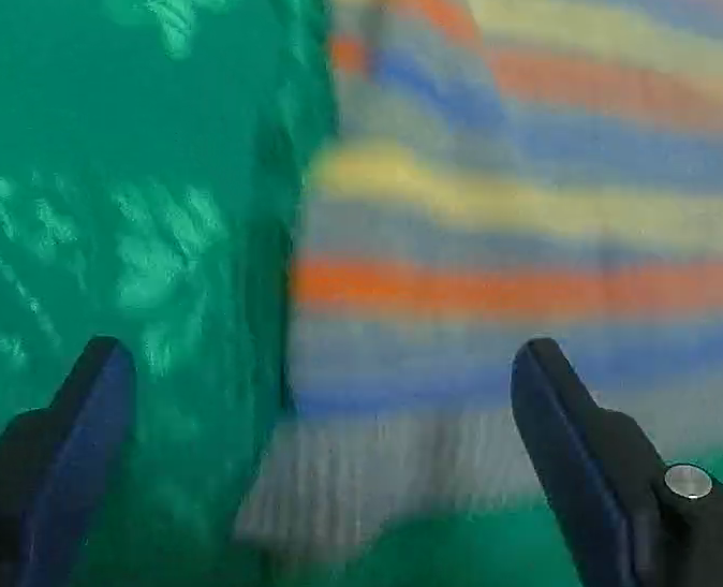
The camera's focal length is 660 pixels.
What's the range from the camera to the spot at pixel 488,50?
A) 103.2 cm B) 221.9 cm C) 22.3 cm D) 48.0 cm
C

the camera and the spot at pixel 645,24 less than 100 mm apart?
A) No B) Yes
A

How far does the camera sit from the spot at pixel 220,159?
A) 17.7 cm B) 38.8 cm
A

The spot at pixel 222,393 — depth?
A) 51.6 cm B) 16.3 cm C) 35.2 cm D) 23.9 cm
B

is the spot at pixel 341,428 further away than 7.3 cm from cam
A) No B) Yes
B

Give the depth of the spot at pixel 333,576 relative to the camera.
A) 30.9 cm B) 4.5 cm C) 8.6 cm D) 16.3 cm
D

